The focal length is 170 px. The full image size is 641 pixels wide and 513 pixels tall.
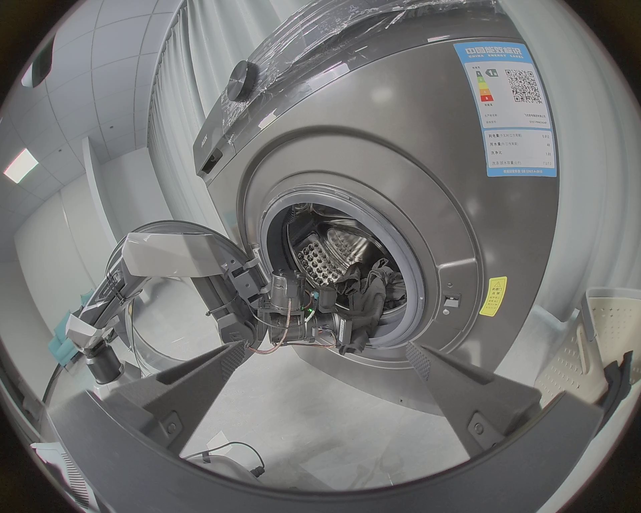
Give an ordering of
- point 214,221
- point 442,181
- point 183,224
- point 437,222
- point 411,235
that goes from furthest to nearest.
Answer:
point 214,221
point 183,224
point 411,235
point 437,222
point 442,181

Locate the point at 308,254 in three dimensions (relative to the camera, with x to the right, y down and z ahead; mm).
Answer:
(-42, -6, 624)

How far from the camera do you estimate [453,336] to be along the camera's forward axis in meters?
0.19

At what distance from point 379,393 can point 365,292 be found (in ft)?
1.08

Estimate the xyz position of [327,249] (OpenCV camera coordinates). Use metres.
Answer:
(0.024, -0.026, 0.677)

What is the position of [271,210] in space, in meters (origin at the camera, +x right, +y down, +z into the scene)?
(-0.082, -0.076, 0.278)

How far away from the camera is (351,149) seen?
156mm

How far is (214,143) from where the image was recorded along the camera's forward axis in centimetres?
25.4

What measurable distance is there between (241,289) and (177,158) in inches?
83.50

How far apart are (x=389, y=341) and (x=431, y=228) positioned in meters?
0.21

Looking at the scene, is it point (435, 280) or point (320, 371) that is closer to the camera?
point (435, 280)

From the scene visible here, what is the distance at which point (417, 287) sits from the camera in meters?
0.19

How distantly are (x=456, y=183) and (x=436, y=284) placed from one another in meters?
0.12

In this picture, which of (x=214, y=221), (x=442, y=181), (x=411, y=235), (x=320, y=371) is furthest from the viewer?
(x=214, y=221)

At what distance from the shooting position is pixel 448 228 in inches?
5.56

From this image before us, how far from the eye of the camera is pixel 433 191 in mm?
133

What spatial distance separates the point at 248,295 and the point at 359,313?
0.863ft

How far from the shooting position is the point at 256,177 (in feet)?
0.86

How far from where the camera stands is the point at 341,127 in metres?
0.14

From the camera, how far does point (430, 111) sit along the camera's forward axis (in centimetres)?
9.6

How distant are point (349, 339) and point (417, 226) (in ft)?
0.72

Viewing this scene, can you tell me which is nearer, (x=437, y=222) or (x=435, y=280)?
(x=437, y=222)

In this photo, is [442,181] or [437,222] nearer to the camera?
[442,181]
